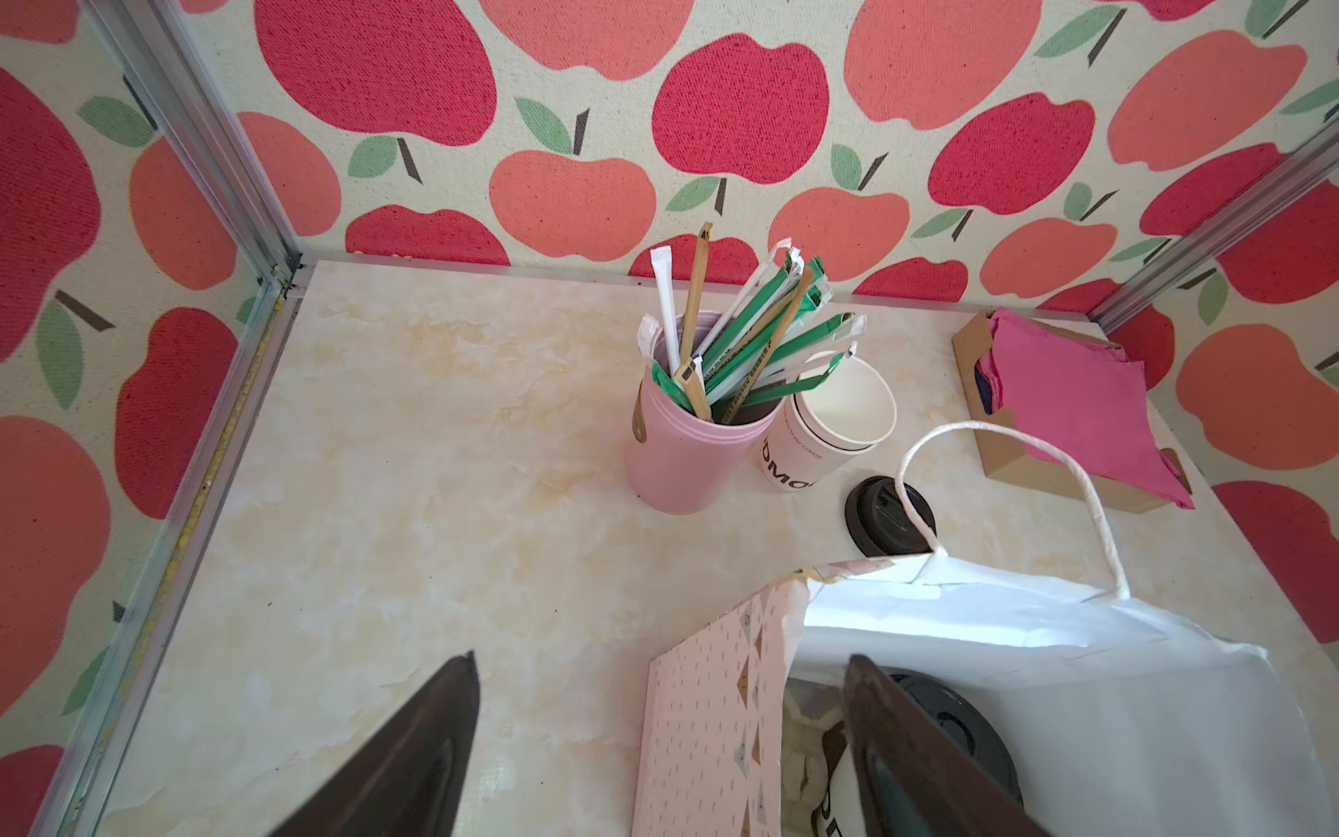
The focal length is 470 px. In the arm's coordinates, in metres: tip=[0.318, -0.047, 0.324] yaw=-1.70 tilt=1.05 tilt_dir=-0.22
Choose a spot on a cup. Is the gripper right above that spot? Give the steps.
Cup: at (834, 420)
Spot straight below the gripper: (588, 720)
Gap right in the image: about 0.198 m
Gap up in the image: about 0.209 m
Image right, in the arm's axes = (cos(yaw), sin(yaw)) = (cos(-1.70), sin(-1.70)) = (-0.129, -0.992)
Image up, in the arm's axes = (-sin(yaw), cos(yaw)) = (0.992, -0.129)
Move = gap right * image right + gap up * image up = 0.198 * (-0.129, -0.992) + 0.209 * (0.992, -0.129) = (0.182, -0.223) m
Goal = tip + move = (0.318, -0.047) + (0.182, -0.223) = (0.500, -0.270) m
Distance to move = sqrt(0.182^2 + (-0.223)^2) = 0.288 m
Lined up (within 0.02 m)? 0.288 >= 0.02, so no
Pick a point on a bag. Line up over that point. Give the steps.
Bag: at (1146, 719)
Spot straight below the gripper: (588, 720)
Gap right in the image: about 0.256 m
Gap up in the image: about -0.005 m
Image right, in the arm's axes = (cos(yaw), sin(yaw)) = (cos(-1.70), sin(-1.70)) = (-0.129, -0.992)
Image up, in the arm's axes = (-sin(yaw), cos(yaw)) = (0.992, -0.129)
Move = gap right * image right + gap up * image up = 0.256 * (-0.129, -0.992) + (-0.005) * (0.992, -0.129) = (-0.038, -0.253) m
Goal = tip + move = (0.318, -0.047) + (-0.038, -0.253) = (0.280, -0.300) m
Distance to move = sqrt((-0.038)^2 + (-0.253)^2) = 0.256 m
Lined up already (within 0.02 m)? 0.256 >= 0.02, so no
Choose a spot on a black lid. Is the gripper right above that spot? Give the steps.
Black lid: at (881, 527)
Spot straight below the gripper: (588, 720)
Gap right in the image: about 0.271 m
Gap up in the image: about 0.147 m
Image right, in the arm's axes = (cos(yaw), sin(yaw)) = (cos(-1.70), sin(-1.70)) = (-0.129, -0.992)
Image up, in the arm's axes = (-sin(yaw), cos(yaw)) = (0.992, -0.129)
Move = gap right * image right + gap up * image up = 0.271 * (-0.129, -0.992) + 0.147 * (0.992, -0.129) = (0.111, -0.288) m
Goal = tip + move = (0.318, -0.047) + (0.111, -0.288) = (0.429, -0.335) m
Distance to move = sqrt(0.111^2 + (-0.288)^2) = 0.309 m
Lined up (within 0.02 m)? 0.309 >= 0.02, so no
